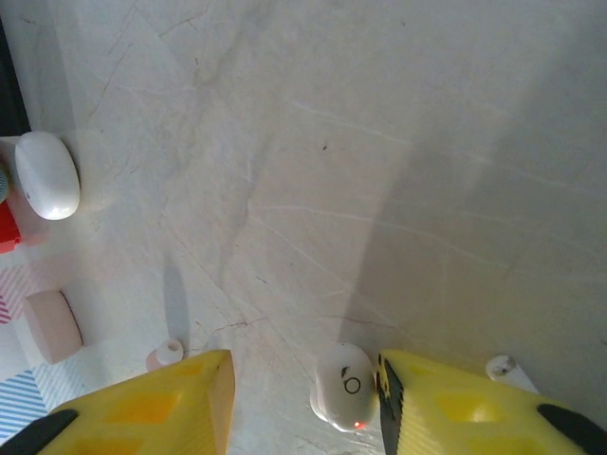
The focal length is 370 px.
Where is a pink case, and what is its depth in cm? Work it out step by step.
Position in the image: (52, 325)
Opposite edges: (37, 293), (67, 357)
Size in the image = sqrt((67 - 37)^2 + (357 - 293)^2) = 71 px
True size ≈ 5.6 cm
Distance from the camera = focal length * true size / size in the image = 370 * 5.6 / 71 = 29.2 cm
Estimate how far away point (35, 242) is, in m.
0.323
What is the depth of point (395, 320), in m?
0.091
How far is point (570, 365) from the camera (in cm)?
6.7
